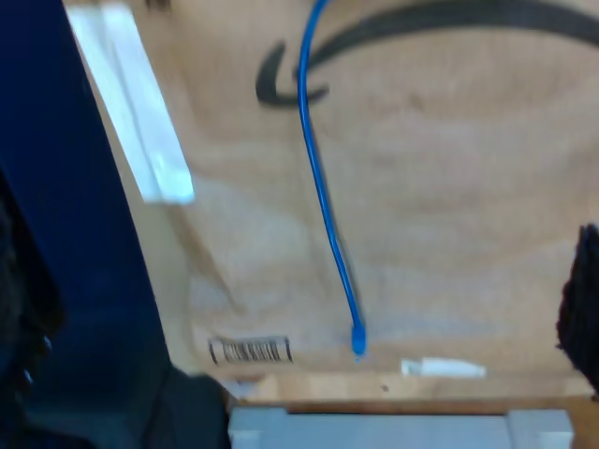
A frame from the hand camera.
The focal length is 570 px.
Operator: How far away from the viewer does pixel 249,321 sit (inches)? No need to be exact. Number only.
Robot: 21
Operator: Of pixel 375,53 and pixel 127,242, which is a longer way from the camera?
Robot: pixel 127,242
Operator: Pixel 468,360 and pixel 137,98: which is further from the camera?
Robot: pixel 468,360
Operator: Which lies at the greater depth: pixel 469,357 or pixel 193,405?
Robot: pixel 193,405
